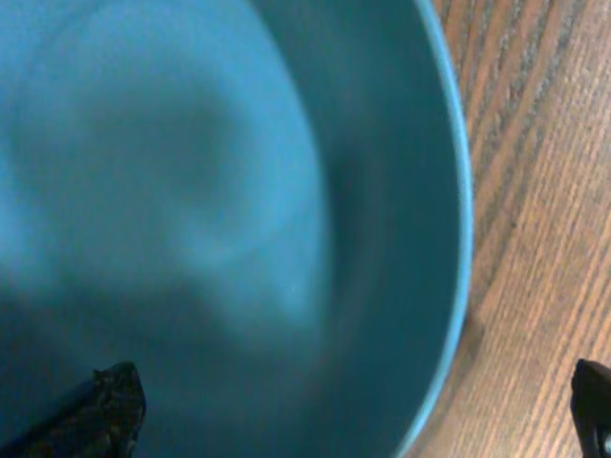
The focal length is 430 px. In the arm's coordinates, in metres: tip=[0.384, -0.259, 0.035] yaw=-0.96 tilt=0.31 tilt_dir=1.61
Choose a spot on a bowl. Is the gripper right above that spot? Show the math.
Bowl: at (200, 191)
Spot straight below the gripper: (383, 306)
Gap right in the picture ≈ -0.060 m
Gap up in the picture ≈ 0.035 m
Picture right, in the arm's axes = (cos(yaw), sin(yaw)) = (cos(-0.96), sin(-0.96)) = (0.574, -0.819)
Picture up, in the arm's axes = (-sin(yaw), cos(yaw)) = (0.819, 0.574)
Move = gap right × picture right + gap up × picture up = -0.060 × (0.574, -0.819) + 0.035 × (0.819, 0.574) = (-0.006, 0.069) m
Goal = tip + move = (0.384, -0.259) + (-0.006, 0.069) = (0.378, -0.190) m
Distance to move = √((-0.006)² + 0.069²) = 0.069 m
Lined up (within 0.02 m)? 0.069 ≥ 0.02, so no
